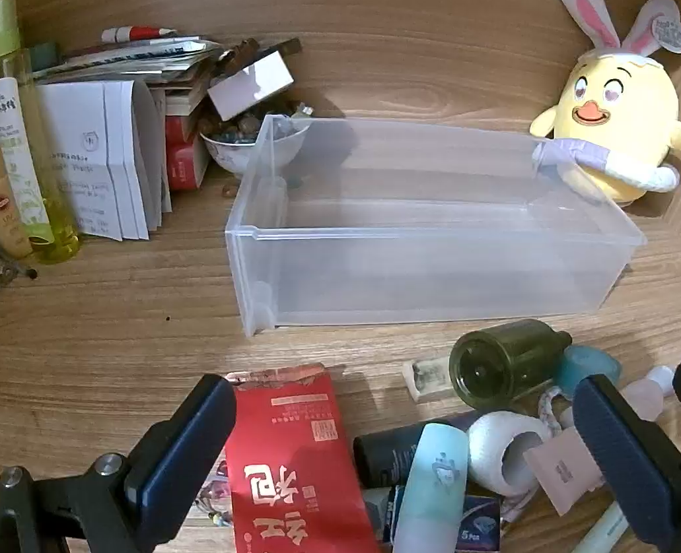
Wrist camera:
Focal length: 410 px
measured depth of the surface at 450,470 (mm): 144
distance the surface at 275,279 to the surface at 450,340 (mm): 114
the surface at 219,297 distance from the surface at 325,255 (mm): 100
